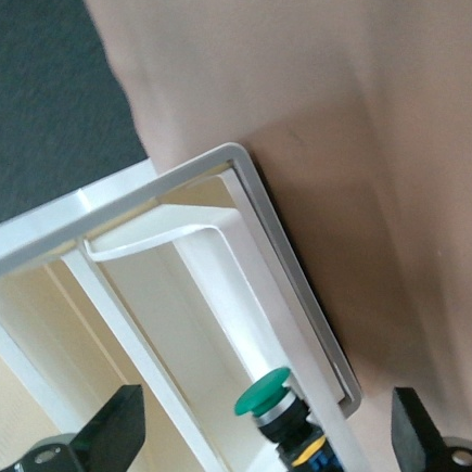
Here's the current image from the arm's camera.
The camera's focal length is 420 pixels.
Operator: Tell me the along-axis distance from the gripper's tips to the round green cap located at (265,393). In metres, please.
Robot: about 0.080 metres
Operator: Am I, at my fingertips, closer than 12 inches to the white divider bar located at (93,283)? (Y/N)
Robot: Y
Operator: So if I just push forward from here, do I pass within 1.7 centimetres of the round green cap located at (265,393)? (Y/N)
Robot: N
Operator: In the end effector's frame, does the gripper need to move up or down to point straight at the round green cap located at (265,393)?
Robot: down
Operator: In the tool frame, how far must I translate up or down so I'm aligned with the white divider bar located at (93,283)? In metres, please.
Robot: up 0.026 metres
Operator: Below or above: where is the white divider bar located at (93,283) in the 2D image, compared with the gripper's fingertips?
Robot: above
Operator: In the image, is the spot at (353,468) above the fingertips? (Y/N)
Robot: N
